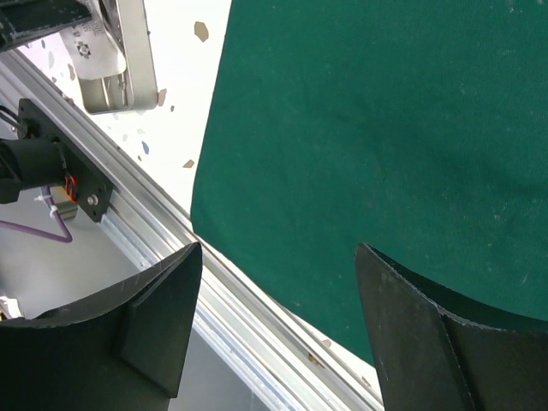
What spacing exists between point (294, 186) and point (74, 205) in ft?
1.187

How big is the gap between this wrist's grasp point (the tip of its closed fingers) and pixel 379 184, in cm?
12.7

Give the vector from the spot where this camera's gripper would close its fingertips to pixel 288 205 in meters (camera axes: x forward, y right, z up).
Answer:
(0.142, 0.008, 0.023)

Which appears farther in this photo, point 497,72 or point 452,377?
point 497,72

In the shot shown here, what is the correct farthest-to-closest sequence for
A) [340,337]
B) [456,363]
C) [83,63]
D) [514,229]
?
[83,63], [340,337], [514,229], [456,363]

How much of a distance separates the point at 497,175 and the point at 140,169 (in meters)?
0.345

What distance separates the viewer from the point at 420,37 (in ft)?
0.679

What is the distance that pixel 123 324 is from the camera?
0.076 m

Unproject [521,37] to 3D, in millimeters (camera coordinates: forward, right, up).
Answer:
(183, 132, 95)

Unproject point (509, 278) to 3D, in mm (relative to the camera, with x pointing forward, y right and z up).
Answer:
(218, 150, -44)

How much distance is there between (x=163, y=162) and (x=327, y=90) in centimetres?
20.0

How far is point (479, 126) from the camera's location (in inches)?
8.02

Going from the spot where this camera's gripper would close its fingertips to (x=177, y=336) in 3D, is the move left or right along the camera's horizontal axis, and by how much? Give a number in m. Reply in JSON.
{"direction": "left", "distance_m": 0.034}

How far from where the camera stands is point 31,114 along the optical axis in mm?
458

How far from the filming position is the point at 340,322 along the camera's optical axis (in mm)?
297

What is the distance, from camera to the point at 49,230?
53.5cm

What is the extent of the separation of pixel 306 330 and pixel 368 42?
0.252 meters

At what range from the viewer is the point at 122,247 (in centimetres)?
44.3

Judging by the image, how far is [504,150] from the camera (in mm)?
200

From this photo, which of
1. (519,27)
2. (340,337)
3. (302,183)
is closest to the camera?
(519,27)

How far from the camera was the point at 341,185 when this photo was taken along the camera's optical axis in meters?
0.261

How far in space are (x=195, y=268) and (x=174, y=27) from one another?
0.261 meters

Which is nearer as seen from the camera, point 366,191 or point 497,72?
point 497,72

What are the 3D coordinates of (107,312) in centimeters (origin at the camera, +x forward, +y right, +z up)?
(7.5, -3.9, -2.3)

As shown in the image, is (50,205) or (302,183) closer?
(302,183)

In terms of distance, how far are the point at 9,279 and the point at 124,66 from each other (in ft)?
1.975

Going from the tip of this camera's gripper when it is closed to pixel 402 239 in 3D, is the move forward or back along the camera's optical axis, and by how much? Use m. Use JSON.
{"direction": "forward", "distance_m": 0.098}
